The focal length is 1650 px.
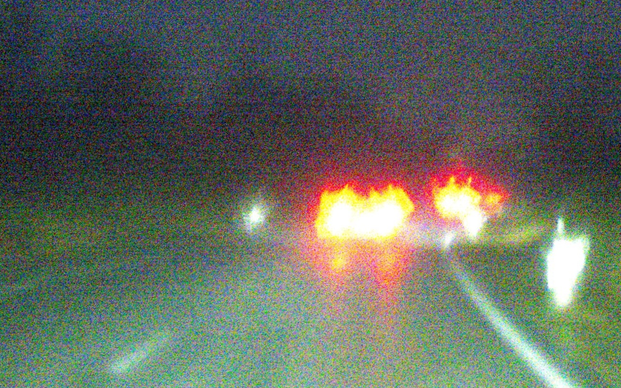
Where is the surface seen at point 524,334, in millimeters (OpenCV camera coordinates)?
(2405, 1575, 18535)

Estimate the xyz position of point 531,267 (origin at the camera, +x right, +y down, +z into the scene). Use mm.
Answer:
(2908, 958, 21618)

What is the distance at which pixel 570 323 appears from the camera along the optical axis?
19408mm

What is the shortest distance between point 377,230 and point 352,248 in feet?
2.72

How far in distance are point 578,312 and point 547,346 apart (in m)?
4.34

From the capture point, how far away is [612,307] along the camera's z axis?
2141 centimetres

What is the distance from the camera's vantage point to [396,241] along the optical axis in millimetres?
44530

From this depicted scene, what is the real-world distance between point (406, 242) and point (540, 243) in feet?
76.1

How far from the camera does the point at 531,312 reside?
21.9 m

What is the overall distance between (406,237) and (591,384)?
31374mm

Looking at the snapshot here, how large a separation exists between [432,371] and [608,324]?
6964 millimetres

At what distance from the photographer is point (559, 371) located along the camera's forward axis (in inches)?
587

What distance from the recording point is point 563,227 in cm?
2181

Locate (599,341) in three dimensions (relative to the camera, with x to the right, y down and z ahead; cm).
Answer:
(298, 152, 1696)

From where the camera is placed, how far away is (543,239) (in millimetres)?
21618

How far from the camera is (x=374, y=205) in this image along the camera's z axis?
1759 inches

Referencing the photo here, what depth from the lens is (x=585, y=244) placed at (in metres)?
21.7
